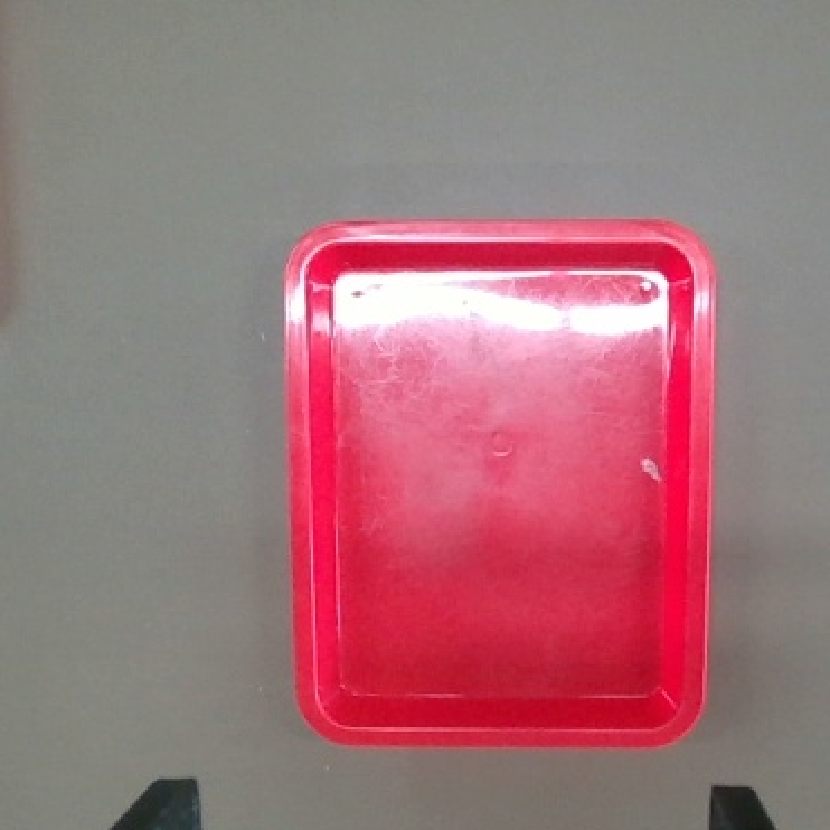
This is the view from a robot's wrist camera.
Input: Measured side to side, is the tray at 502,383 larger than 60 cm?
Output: No.
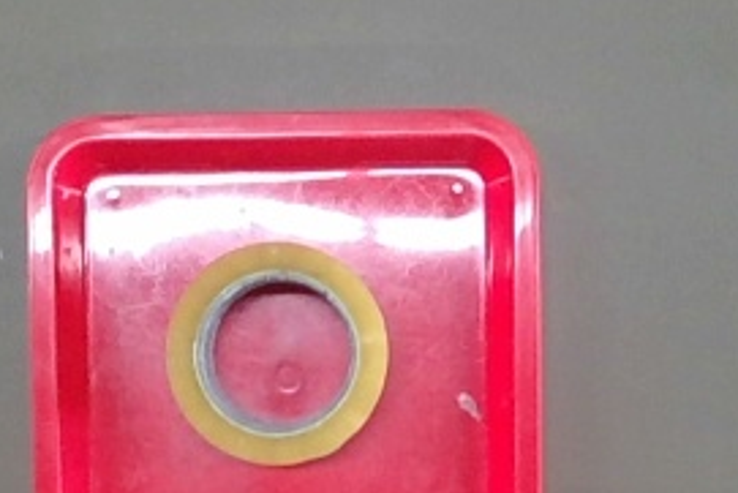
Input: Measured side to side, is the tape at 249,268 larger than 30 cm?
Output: No.
